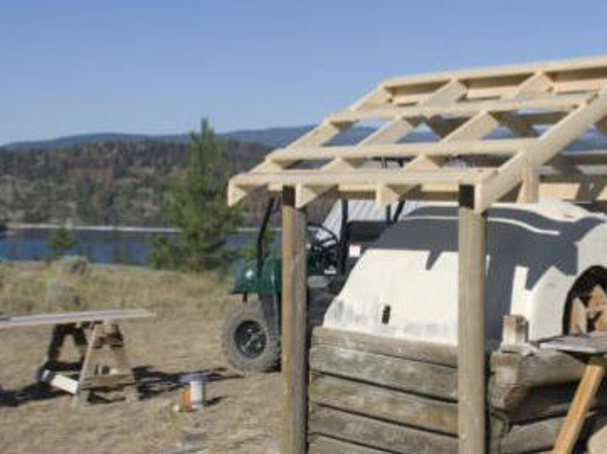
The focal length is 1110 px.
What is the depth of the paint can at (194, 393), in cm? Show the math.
Edges: (193, 372), (193, 410)
Real size ~ 35.9 cm
Size in pixels = 410 - 372 = 38 px
Depth = focal length * real size / size in pixels = 1110 * 35.9 / 38 = 1048.7 cm
